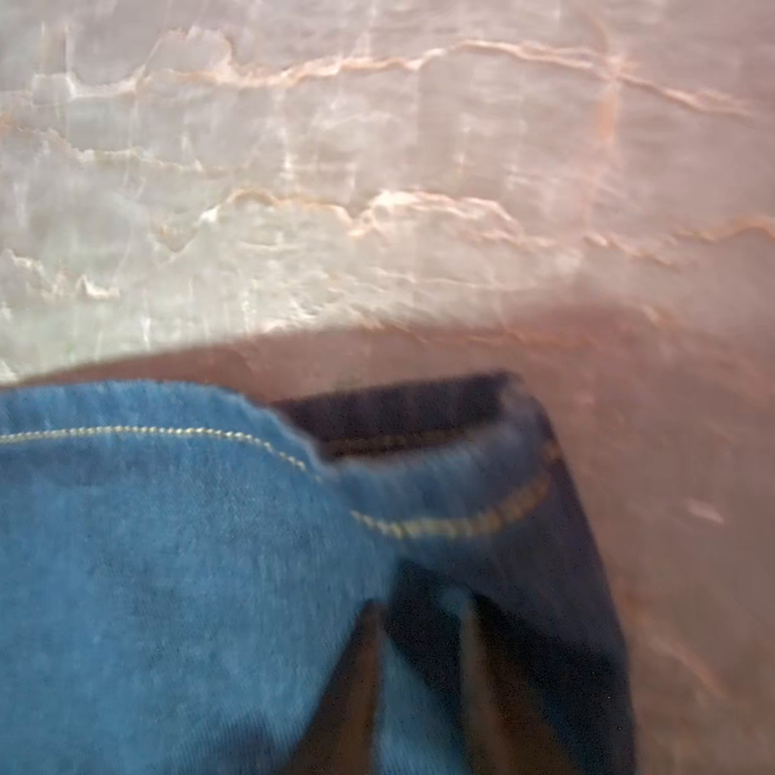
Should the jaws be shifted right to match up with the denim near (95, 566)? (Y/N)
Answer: N
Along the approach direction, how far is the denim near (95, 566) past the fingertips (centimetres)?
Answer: ~2.1 centimetres
